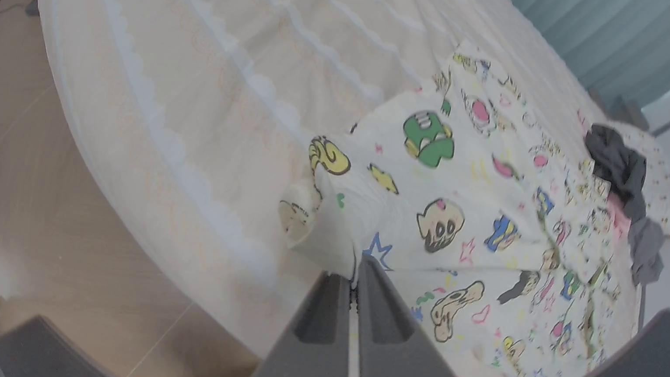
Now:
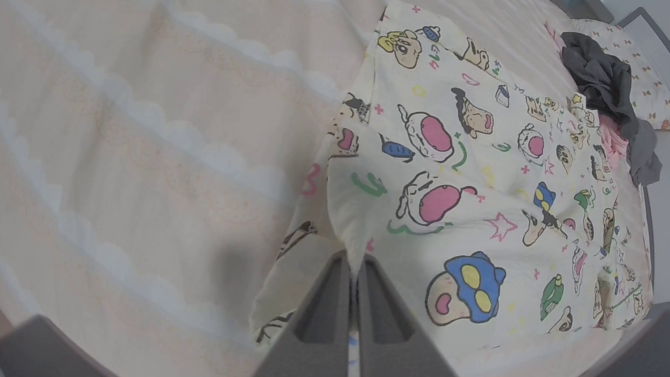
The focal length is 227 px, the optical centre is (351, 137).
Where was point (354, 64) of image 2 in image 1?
[429, 67]
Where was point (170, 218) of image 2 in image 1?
[312, 85]
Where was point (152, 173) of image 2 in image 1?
[308, 62]
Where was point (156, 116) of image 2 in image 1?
[317, 40]
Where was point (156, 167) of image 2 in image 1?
[312, 61]
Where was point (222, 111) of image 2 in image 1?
[354, 55]
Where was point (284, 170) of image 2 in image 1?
[382, 94]
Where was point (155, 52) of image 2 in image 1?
[319, 11]
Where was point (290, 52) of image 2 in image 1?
[395, 46]
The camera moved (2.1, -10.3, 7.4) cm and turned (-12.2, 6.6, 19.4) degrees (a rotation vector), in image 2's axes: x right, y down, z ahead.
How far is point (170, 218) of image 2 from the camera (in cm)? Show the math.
Same point in image 1: (312, 85)
Lens distortion: too large to triangulate
Depth ≈ 9.1 cm
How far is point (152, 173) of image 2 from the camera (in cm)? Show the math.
Same point in image 1: (308, 62)
Lens distortion: too large to triangulate
Depth ≈ 9.5 cm
